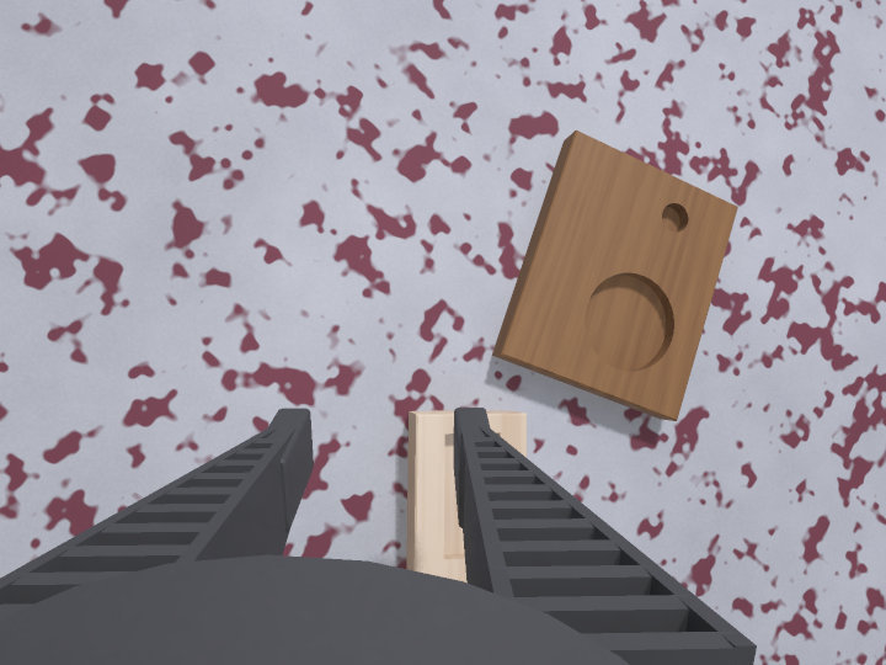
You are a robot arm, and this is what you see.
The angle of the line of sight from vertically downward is 13°.
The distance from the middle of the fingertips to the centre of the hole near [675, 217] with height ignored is 4.6 in.
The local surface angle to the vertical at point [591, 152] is 90°.
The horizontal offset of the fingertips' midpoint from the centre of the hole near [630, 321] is 3.4 in.
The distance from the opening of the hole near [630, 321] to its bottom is 0.2 in.
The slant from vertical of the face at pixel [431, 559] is 90°.
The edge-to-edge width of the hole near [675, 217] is 0.4 in.
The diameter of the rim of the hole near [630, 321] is 1.2 in.
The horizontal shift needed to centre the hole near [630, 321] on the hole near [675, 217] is 1.5 in.
